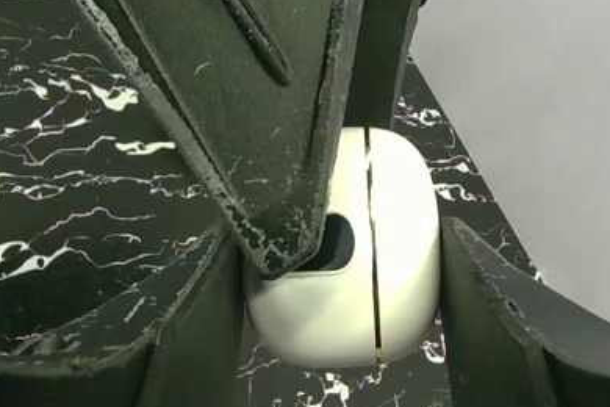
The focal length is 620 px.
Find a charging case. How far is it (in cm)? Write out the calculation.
Position in the image: (348, 291)
Edges: (298, 366), (425, 166)
Span in pixels = √((425 − 298)² + (366 − 166)²) = 237 px
Actual span ≈ 5.3 cm
Distance from the camera = focal length × actual span ÷ span in pixels = 620 × 5.3 ÷ 237 = 13.9 cm
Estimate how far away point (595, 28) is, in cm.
62.7
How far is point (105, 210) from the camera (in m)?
0.459
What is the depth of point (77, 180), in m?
0.461
